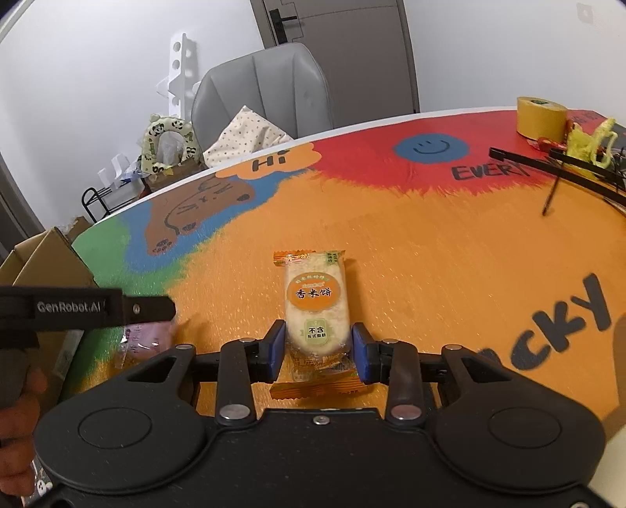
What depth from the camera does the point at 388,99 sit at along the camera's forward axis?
65.94 inches

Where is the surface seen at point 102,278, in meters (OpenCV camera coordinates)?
(-0.281, 0.025, 0.298)

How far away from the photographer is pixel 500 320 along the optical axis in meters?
0.154

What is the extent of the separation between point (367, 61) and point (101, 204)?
88.28 inches

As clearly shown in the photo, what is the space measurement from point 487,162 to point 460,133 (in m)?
0.092

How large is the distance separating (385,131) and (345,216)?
0.208 m

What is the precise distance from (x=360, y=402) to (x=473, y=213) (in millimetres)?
185

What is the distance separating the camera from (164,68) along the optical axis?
1.344 metres

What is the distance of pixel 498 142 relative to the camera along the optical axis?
0.311 m

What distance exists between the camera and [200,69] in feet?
4.621

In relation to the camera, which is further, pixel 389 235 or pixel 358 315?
pixel 389 235

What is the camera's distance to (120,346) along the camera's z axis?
0.208 meters

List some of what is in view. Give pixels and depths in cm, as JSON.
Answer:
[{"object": "orange tabletop", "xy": [450, 254], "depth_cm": 20.2}, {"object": "rice cracker packet", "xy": [317, 309], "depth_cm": 14.4}]

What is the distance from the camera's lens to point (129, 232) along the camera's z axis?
0.367 m

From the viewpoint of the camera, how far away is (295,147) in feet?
1.374

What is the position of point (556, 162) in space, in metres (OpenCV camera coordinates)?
(0.284, -0.116, 0.254)

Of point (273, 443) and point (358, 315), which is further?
point (358, 315)

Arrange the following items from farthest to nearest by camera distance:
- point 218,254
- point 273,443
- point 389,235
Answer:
point 218,254
point 389,235
point 273,443
